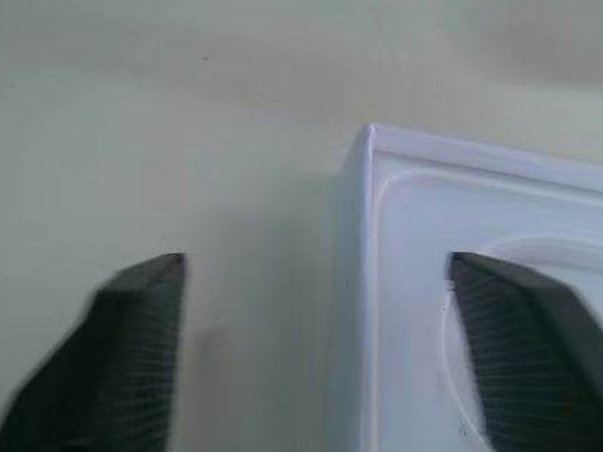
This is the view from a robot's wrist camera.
**Check: the surface at (376,430) nearer than 20 centimetres to camera? Yes or no?**
Yes

**Is the surface at (543,226) nearer than 20 centimetres to the camera or not? Yes or no?**
Yes

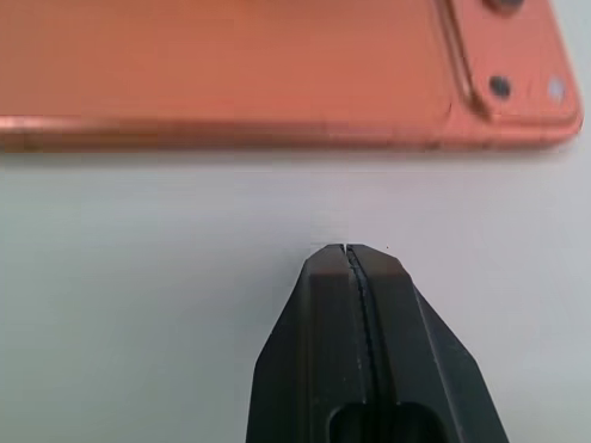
**Check: the surface at (296,234) nearer than 7 centimetres to camera? Yes or no?**
No

**Is the surface at (480,87) nearer than 8 centimetres to the camera or not? Yes or no?**
No

